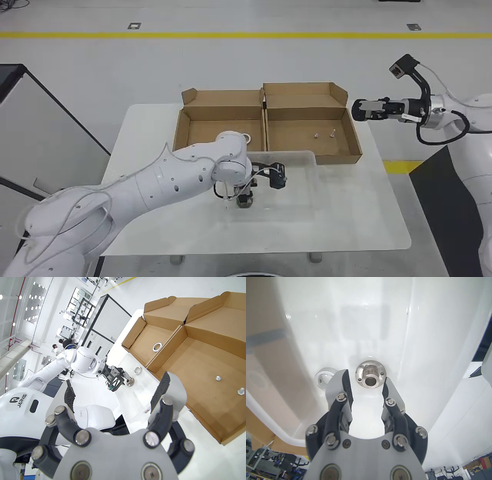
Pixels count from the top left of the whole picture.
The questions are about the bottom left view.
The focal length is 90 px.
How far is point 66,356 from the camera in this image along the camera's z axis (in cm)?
41.5

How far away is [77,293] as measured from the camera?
4.576 meters

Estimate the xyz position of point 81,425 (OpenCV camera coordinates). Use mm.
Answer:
(-194, 268, 492)

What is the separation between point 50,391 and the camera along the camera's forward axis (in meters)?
3.711

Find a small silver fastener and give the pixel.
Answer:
(218, 378)

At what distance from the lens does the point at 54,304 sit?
14.732 ft

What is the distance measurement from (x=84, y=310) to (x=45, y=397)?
5146mm

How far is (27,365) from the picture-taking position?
5013mm

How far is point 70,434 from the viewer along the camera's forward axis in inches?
2.38

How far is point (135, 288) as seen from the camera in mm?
2438

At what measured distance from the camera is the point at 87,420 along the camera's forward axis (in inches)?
20.44

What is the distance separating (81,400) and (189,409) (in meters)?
3.432

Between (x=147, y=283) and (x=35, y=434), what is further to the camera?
(x=147, y=283)

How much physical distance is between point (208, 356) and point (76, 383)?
473.3 centimetres

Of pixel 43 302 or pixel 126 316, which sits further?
pixel 43 302

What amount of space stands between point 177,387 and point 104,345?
3.682 feet

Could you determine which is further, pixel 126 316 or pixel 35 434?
pixel 126 316

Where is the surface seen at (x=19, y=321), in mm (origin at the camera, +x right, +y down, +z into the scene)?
(-4981, -2802, 4328)
